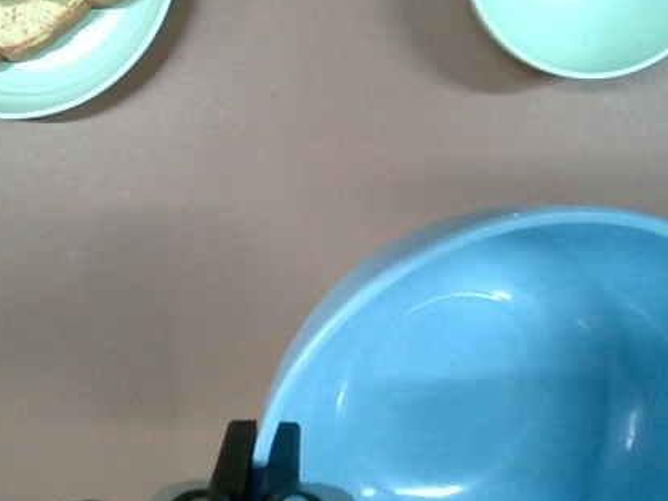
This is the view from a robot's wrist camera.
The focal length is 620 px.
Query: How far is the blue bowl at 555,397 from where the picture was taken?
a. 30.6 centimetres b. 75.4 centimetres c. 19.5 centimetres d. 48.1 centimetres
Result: c
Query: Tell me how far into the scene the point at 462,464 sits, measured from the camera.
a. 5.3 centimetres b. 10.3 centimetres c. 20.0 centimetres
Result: c
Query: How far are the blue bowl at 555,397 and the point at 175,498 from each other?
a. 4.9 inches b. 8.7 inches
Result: a
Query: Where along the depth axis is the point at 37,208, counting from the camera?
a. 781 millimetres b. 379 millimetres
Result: b
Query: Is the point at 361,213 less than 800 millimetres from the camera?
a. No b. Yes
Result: b
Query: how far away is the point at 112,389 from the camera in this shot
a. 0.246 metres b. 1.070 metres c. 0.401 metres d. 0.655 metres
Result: c
